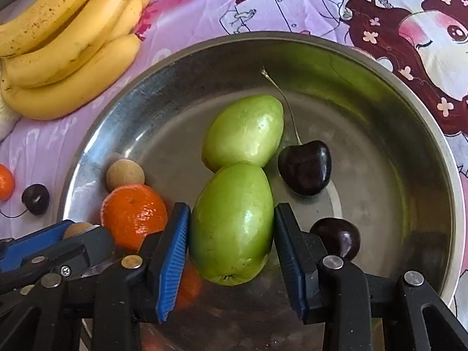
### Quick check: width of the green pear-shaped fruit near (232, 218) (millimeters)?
I'd estimate 34 mm.

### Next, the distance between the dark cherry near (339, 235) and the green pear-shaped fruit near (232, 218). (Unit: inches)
That's roughly 2 in.

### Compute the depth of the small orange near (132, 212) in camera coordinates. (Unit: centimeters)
That's 14 cm.

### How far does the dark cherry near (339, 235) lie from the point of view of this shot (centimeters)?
I'd say 12 cm.

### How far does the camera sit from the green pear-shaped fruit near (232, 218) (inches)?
That's 4 in.

